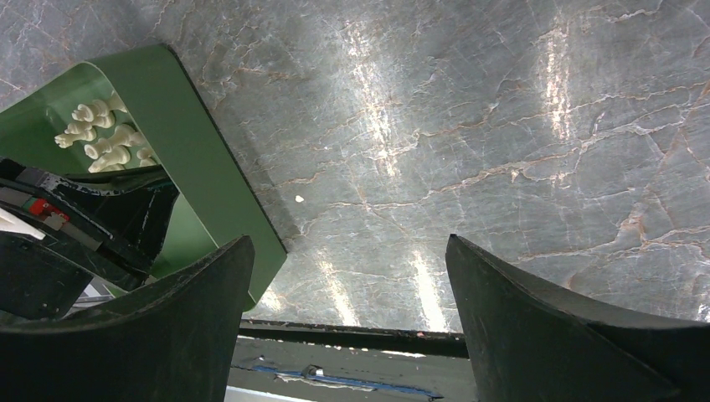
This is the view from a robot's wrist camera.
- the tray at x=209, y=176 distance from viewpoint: 262 millimetres
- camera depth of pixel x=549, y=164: 212 millimetres
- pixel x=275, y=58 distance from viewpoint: 231 millimetres
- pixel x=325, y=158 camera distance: 261 millimetres
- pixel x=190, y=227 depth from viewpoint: 355 millimetres
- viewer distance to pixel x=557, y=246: 239 millimetres
